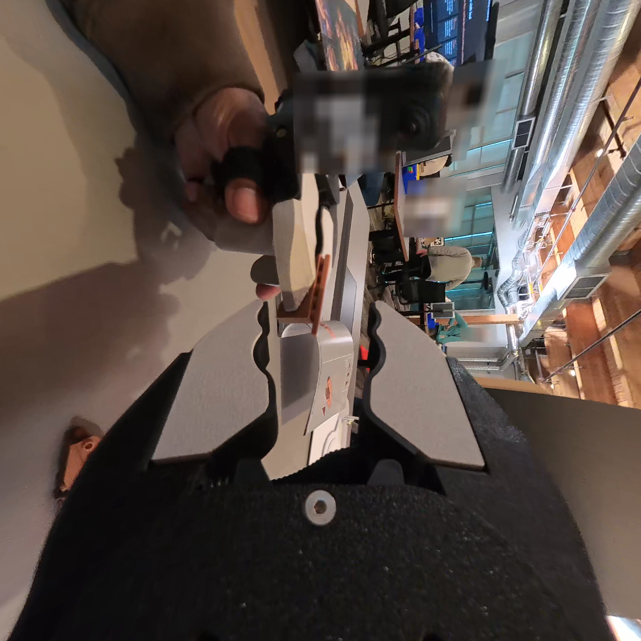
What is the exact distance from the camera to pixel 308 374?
42.5cm

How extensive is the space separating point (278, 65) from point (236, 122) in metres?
0.311

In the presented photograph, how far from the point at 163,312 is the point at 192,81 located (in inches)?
6.03

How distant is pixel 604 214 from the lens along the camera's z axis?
9.191 ft

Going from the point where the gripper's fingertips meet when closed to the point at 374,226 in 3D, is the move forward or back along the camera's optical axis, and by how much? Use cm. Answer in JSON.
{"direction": "forward", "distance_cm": 442.6}

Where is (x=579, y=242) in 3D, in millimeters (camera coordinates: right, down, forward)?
(3194, -967, 3322)

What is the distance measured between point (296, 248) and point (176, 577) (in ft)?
0.401

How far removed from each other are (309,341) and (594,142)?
20.760ft

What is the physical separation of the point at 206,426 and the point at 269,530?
3.1 cm

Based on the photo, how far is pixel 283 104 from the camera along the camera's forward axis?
151 millimetres

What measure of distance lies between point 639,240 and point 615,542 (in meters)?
5.114

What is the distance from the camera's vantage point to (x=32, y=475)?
140mm

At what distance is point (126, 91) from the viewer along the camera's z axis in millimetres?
189

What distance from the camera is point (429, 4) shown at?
151.47 inches

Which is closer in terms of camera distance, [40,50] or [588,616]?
[588,616]

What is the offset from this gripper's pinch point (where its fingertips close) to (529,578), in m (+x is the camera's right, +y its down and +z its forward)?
(0.034, 0.049, -0.102)

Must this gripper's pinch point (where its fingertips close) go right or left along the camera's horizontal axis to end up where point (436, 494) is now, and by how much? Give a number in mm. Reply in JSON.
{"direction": "right", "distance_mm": 23}

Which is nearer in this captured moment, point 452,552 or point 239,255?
point 452,552

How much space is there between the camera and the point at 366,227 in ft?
2.558

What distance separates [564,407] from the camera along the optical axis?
46.6 centimetres

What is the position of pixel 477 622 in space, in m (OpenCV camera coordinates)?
(0.022, 0.043, 0.038)

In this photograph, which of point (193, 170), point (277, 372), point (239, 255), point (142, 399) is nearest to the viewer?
point (142, 399)

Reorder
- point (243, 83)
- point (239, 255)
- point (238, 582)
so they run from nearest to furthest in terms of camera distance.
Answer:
point (238, 582)
point (243, 83)
point (239, 255)

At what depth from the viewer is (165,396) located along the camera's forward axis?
0.075 meters

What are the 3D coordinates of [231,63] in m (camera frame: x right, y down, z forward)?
(-0.055, -0.159, 0.166)

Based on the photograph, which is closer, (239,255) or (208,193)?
(208,193)

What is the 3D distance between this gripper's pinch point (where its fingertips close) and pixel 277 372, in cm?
22.3
